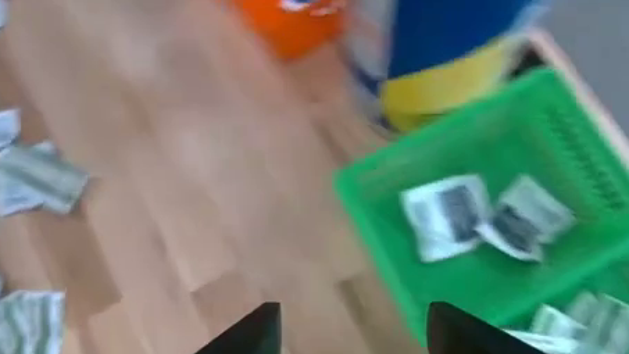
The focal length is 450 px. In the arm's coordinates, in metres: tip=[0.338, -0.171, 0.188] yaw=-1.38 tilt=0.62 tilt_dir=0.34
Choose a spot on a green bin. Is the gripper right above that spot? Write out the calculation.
Green bin: at (532, 256)
Where the gripper would land: (364, 343)
Error right in the picture ≈ 0.113 m
Error up in the picture ≈ 0.056 m
Picture right, in the arm's axes = (cos(yaw), sin(yaw)) = (cos(-1.38), sin(-1.38)) = (0.190, -0.982)
Picture up, in the arm's axes = (-sin(yaw), cos(yaw)) = (0.982, 0.190)
Move = error right * picture right + error up * picture up = 0.113 * (0.190, -0.982) + 0.056 * (0.982, 0.190) = (0.076, -0.100) m
Target = tip + move = (0.338, -0.171) + (0.076, -0.100) = (0.414, -0.271) m
Length of the move = sqrt(0.076^2 + (-0.100)^2) = 0.126 m
Lined up (within 0.02 m)? 0.126 >= 0.02, so no
